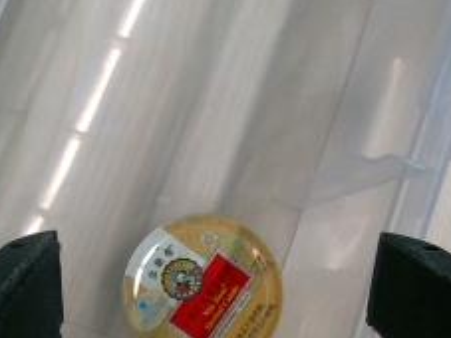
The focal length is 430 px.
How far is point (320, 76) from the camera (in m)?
0.23
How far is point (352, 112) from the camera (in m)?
0.22
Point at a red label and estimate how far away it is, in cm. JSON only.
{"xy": [203, 293], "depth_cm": 18.8}
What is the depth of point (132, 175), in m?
0.22
